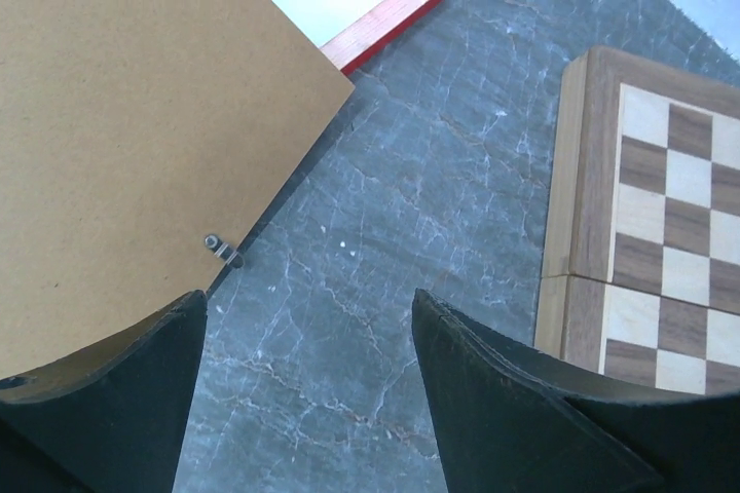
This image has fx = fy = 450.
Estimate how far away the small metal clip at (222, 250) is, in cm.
23.0
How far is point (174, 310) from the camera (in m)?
0.120
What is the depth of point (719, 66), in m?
0.310
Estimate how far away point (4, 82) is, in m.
0.176
